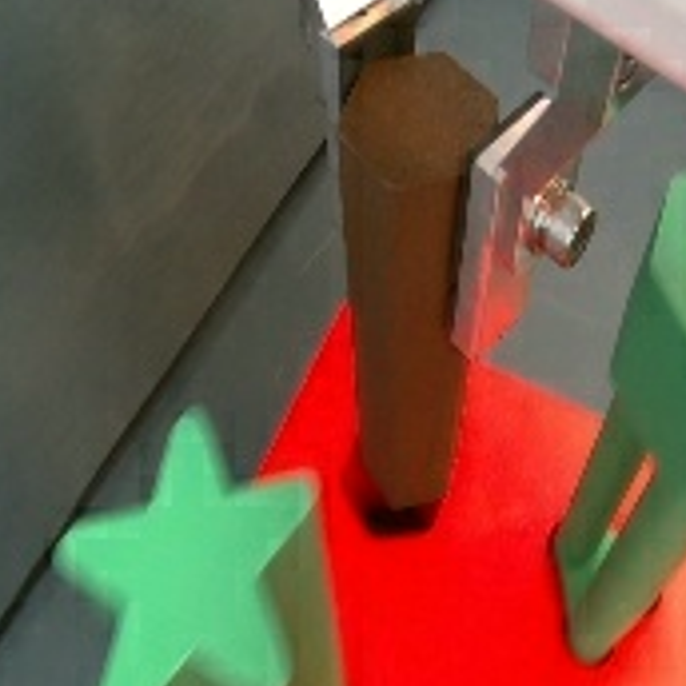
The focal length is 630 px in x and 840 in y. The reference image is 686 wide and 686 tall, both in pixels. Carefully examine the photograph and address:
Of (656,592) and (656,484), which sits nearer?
(656,484)

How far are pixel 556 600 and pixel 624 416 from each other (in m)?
0.06

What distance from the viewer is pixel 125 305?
0.883ft

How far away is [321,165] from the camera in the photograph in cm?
34.4

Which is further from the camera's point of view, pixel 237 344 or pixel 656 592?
pixel 237 344

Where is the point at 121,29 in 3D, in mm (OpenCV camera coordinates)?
(-94, -100, 277)

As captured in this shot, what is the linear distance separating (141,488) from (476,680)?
15.1 cm

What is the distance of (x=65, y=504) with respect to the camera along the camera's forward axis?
9.76 inches

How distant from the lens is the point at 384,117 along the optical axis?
124 millimetres

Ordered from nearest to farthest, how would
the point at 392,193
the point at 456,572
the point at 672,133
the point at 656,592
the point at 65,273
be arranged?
the point at 392,193 → the point at 656,592 → the point at 456,572 → the point at 65,273 → the point at 672,133

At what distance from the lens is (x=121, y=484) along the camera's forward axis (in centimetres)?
26.0

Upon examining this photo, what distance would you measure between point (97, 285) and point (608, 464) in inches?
8.07

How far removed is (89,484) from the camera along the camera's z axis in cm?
25.7

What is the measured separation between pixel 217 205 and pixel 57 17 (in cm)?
8.4

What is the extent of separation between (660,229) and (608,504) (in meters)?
0.07

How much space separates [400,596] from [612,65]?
0.414 ft

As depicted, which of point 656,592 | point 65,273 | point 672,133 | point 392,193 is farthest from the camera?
point 672,133

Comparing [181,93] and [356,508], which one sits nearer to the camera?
[356,508]

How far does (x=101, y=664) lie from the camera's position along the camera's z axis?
0.23 m

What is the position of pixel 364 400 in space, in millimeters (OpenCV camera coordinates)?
(6, 12, 166)

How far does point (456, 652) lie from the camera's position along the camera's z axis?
0.17 meters

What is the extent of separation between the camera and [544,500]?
194 millimetres

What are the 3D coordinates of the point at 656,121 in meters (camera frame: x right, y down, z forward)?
(0.180, -0.096, 0.352)
